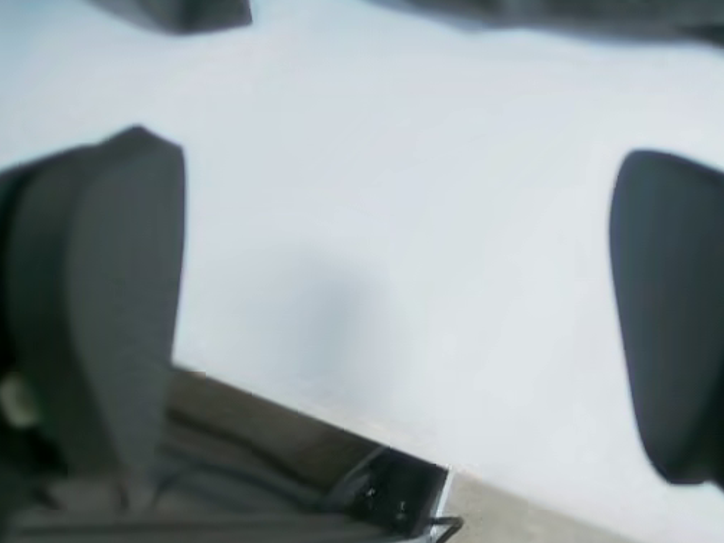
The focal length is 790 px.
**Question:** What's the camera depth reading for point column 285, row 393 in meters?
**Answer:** 0.223 m

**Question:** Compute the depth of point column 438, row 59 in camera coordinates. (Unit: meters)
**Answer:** 0.239 m

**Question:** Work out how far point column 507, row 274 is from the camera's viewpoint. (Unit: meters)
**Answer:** 0.222 m

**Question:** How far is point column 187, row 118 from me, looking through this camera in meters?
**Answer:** 0.247 m

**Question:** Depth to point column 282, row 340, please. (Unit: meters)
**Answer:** 0.226 m

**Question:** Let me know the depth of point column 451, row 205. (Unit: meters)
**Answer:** 0.229 m

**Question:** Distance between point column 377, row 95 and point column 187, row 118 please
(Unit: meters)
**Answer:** 0.060 m

